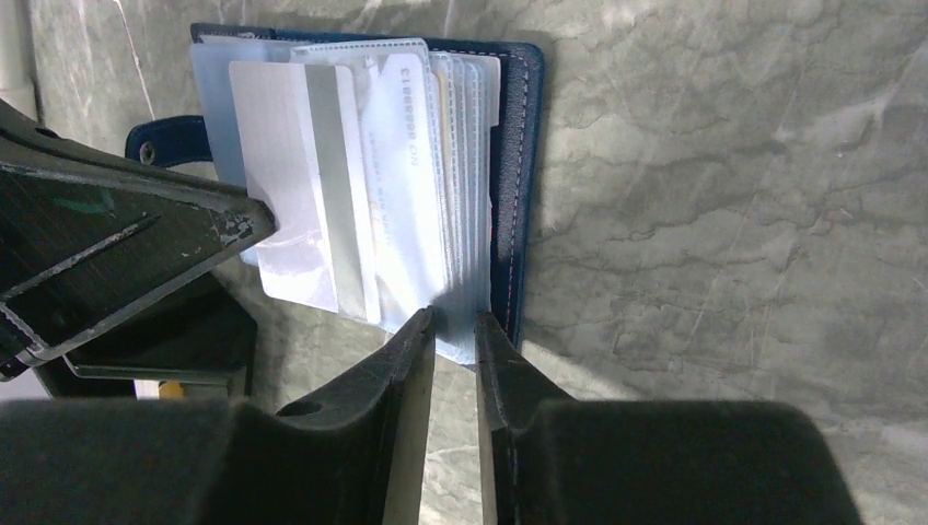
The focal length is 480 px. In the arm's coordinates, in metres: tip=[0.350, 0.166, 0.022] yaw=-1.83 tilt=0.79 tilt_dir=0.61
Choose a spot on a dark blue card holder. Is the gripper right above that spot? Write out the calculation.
Dark blue card holder: pixel (165, 142)
Spot straight below the gripper: (454, 319)
Error right in the picture ≈ -0.125 m
Error up in the picture ≈ 0.047 m
Picture right, in the arm's axes = (cos(yaw), sin(yaw)) = (cos(-1.83), sin(-1.83)) = (-0.256, -0.967)
Picture up, in the arm's axes = (-sin(yaw), cos(yaw)) = (0.967, -0.256)
Move = error right · picture right + error up · picture up = -0.125 · (-0.256, -0.967) + 0.047 · (0.967, -0.256) = (0.077, 0.109) m
Goal = tip + move = (0.350, 0.166) + (0.077, 0.109) = (0.427, 0.275) m
Distance to move = √(0.077² + 0.109²) = 0.133 m
Lined up (within 0.02 m)? 0.133 ≥ 0.02, so no
